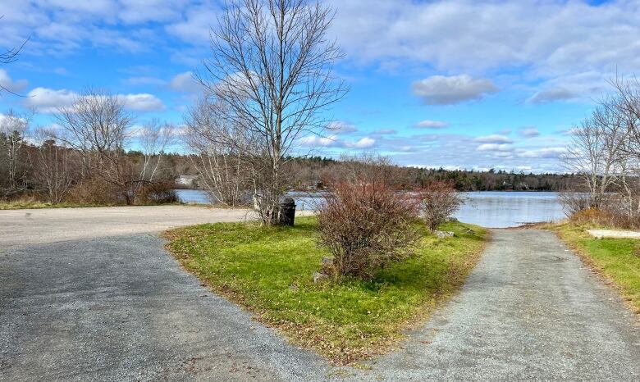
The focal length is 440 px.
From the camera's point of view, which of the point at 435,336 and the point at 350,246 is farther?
the point at 350,246

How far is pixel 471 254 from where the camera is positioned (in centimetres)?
1313

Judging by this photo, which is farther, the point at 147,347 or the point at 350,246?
the point at 350,246

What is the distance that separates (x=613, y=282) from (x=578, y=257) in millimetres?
4038

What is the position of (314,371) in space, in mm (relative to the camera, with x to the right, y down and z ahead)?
(-52, 1767, 4285)

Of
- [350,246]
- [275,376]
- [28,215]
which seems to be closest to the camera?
[275,376]

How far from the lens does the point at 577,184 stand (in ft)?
97.6

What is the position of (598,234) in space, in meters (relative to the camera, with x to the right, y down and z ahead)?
(10.65, 1.65, 16.78)

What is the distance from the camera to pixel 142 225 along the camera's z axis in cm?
1556

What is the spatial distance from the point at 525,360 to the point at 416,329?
4.81 ft

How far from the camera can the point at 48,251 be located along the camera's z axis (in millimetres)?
9867

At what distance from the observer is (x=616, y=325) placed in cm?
609

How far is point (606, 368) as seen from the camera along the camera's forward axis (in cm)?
450

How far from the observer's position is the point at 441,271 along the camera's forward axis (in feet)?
33.2

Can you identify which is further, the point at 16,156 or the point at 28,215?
the point at 16,156

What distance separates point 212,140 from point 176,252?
4841mm

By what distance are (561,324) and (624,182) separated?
765 inches

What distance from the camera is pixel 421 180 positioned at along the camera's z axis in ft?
72.9

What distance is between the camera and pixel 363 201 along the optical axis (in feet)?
26.0

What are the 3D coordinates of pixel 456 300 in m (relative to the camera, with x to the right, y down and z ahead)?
(2.36, 1.89, 7.58)

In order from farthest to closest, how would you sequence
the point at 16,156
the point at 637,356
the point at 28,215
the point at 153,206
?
the point at 16,156 > the point at 153,206 > the point at 28,215 > the point at 637,356

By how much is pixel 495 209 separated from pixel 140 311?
49.8 m

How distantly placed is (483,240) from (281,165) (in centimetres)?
869
